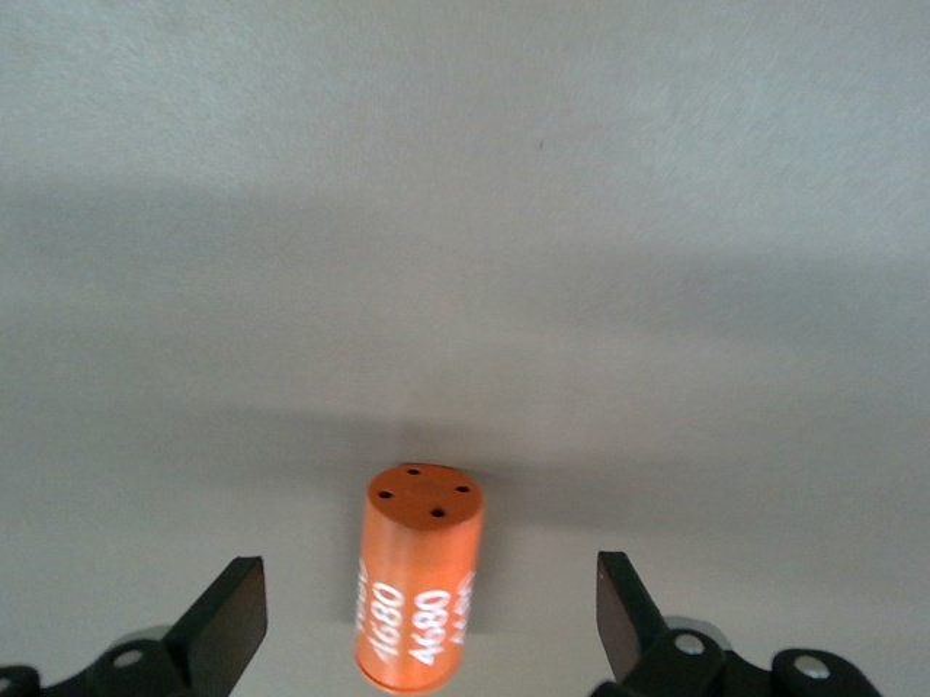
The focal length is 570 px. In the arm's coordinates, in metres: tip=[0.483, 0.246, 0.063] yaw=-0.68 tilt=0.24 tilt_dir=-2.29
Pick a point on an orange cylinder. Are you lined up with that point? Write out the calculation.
Orange cylinder: at (425, 508)
Going straight down, the gripper lands at: (445, 449)
Error right in the picture: about -0.007 m
Error up in the picture: about -0.009 m
Picture right, in the arm's axes = (cos(yaw), sin(yaw)) = (cos(-0.68), sin(-0.68)) = (0.778, -0.629)
Picture up, in the arm's axes = (-sin(yaw), cos(yaw)) = (0.629, 0.778)
Move = error right * picture right + error up * picture up = -0.007 * (0.778, -0.629) + (-0.009) * (0.629, 0.778) = (-0.011, -0.003) m
New position = tip + move = (0.483, 0.246) + (-0.011, -0.003) = (0.472, 0.243) m
Length of the move = sqrt((-0.011)^2 + (-0.003)^2) = 0.011 m
Lined up (within 0.02 m)? 0.011 < 0.02, so yes
